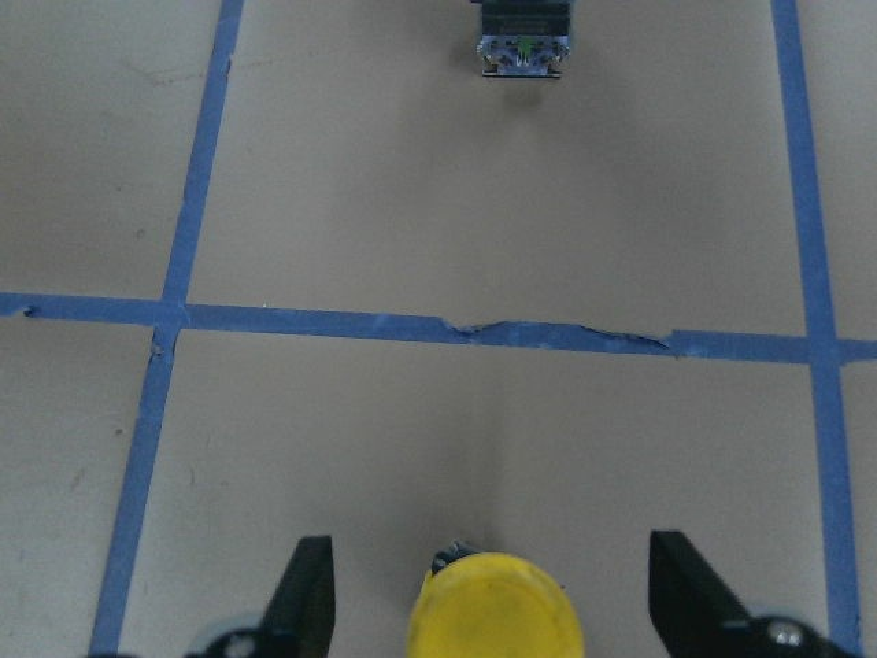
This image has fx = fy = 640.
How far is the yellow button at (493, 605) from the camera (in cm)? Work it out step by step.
True size ≈ 4.4 cm
Edge pixels: (415, 605), (572, 605)
Apparent size = 572 - 415 = 157 px
Depth = focal length × true size / apparent size = 640 × 4.4 / 157 = 17.9 cm
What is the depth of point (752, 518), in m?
0.214
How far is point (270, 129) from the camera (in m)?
0.262
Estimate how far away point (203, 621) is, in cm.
21.8
